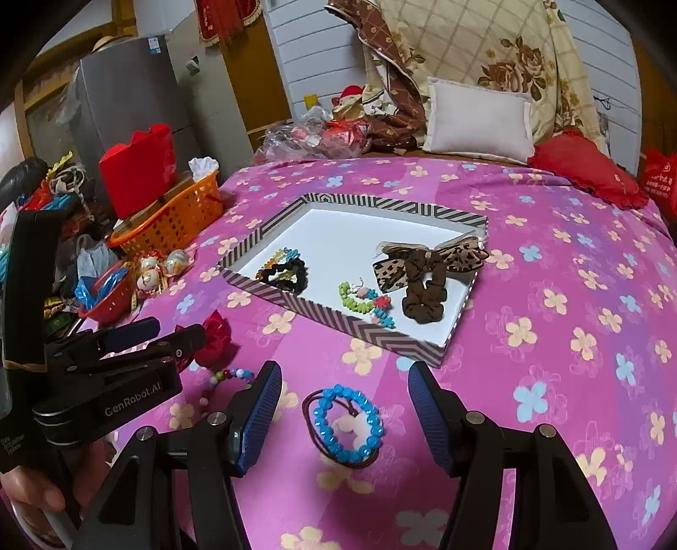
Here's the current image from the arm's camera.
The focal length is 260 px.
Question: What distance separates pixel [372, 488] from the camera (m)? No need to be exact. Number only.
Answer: 0.16

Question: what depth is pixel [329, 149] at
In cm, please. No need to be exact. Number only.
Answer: 83

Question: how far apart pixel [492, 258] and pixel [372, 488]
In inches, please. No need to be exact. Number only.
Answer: 12

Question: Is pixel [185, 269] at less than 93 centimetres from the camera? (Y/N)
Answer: Y.

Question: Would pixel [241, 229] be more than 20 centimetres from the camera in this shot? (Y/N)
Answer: Y.

